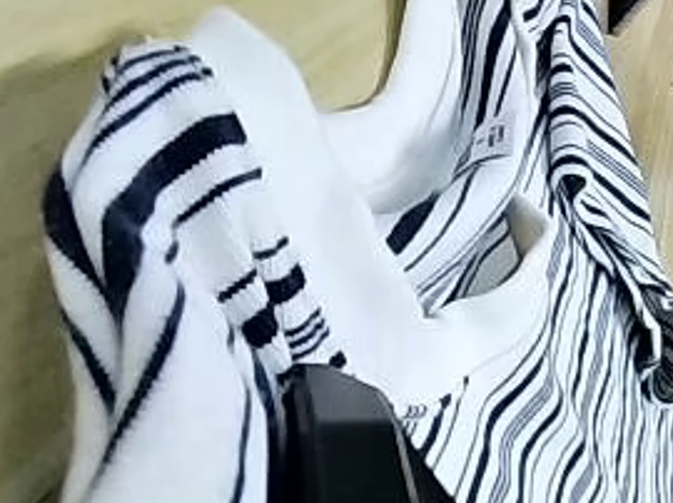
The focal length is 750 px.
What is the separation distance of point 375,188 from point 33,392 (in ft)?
0.318

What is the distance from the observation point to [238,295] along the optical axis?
9.7 cm

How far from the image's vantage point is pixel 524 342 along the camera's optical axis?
0.202 m

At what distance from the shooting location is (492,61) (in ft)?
0.759

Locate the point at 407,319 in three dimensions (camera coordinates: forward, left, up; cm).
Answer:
(15.2, -1.4, -1.4)

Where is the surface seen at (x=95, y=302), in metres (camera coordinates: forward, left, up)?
(0.079, 0.026, -0.005)

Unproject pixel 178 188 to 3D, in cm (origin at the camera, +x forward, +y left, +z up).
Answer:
(9.4, 2.0, 0.8)

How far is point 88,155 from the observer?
0.292 feet

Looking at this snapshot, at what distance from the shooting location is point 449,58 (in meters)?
0.218

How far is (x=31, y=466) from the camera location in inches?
3.63

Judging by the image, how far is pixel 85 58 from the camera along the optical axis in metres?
0.124

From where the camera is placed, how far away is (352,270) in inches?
5.49

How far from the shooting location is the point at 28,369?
0.315 ft

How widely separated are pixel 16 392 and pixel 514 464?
0.128 m
